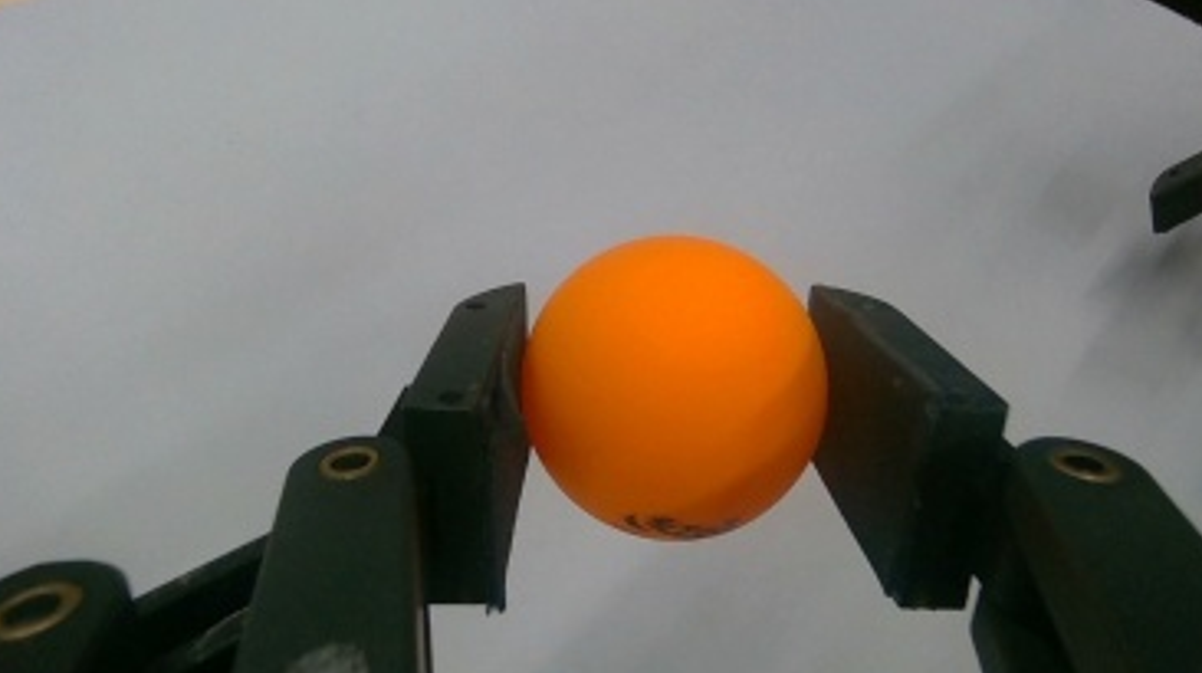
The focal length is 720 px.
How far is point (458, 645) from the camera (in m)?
0.181
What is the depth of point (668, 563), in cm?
19.9
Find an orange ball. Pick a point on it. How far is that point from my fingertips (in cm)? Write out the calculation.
Where the fingertips would meet: at (658, 347), depth ≈ 11.2 cm
Orange ball: at (674, 366), depth ≈ 8.0 cm
Forward = object depth - fingertip depth = 8.0 - 11.2 = -3.2 cm
Right of the fingertips ≈ -0.1 cm
Down from the fingertips ≈ 0.2 cm
Distance = sqrt(forward^2 + right^2 + down^2) = sqrt((-3.2)^2 + (-0.1)^2 + 0.2^2) = 3.2 cm
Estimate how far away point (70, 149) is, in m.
0.249
